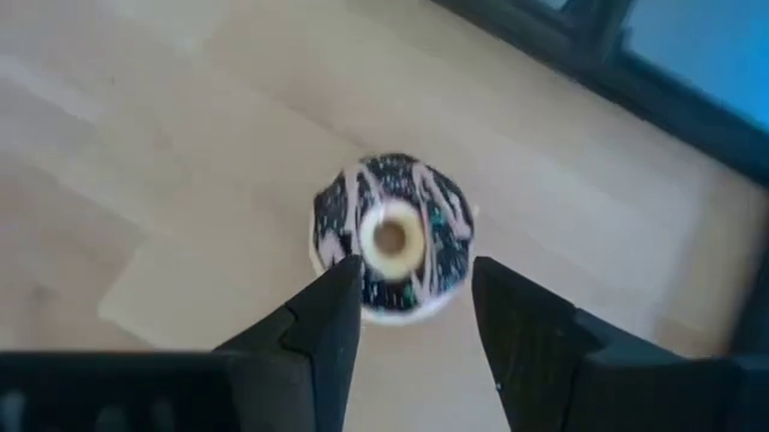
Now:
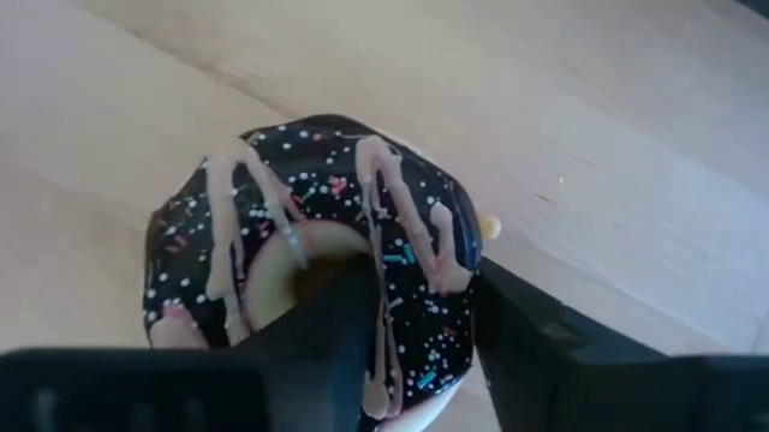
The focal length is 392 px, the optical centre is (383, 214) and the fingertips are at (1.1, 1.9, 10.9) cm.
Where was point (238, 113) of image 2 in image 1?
[341, 148]
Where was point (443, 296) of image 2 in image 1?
[460, 239]
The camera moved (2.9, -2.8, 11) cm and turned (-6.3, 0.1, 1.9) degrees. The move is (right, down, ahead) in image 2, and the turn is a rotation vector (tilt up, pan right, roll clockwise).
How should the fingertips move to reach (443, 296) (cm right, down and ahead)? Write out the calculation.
Match in image 1: (460, 239)
Lens distortion: small
Corrected for the turn = (460, 239) rotated by (6.3, -0.1, -1.9) degrees = (459, 193)
Parallax in y = 193 − 296 = -103 px
Pixels from centre = 193 − 214 = -21 px
Depth = (focal length × move down − pixels from centre × move ahead) / parallax = (392 × (-2.8) − (-21) × 11) / (-103) = (-1097.6 − (-231)) / (-103) = -866.6 / (-103) = 8.4 cm
Right of the camera = (x − centre x) × depth / focal length = (443 − 383) × 8.4 / 392 = 1.3 cm
Down from the camera = (y − centre y) × depth / focal length = (296 − 214) × 8.4 / 392 = 1.8 cm
From the fingertips = (right, down, depth) − fingertips = (1.3, 1.8, 8.4) − (1.1, 1.9, 10.9) = (0.2, -0.1, -2.5) cm
Between the fingers? yes
